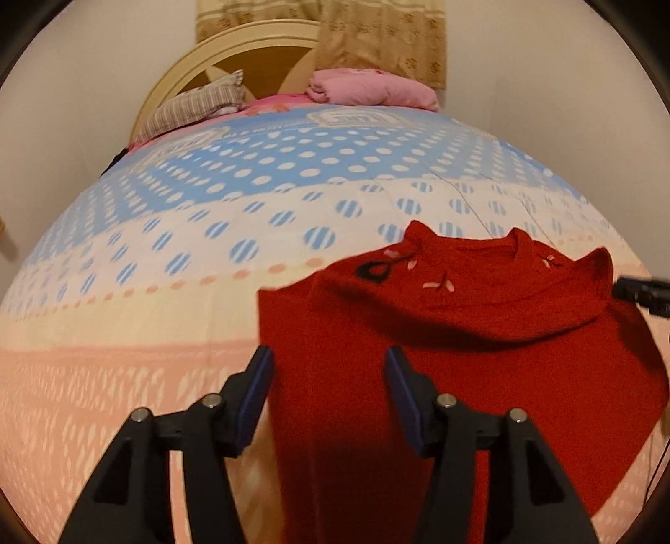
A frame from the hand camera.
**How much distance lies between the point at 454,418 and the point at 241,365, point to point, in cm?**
13.8

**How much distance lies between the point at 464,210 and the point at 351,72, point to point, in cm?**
124.2

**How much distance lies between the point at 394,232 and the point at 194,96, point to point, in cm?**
133.9

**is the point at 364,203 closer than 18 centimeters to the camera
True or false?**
false

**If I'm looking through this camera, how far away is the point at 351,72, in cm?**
99.0

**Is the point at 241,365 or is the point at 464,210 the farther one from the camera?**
point at 464,210

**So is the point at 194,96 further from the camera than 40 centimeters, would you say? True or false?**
true

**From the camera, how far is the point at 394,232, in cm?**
25.1

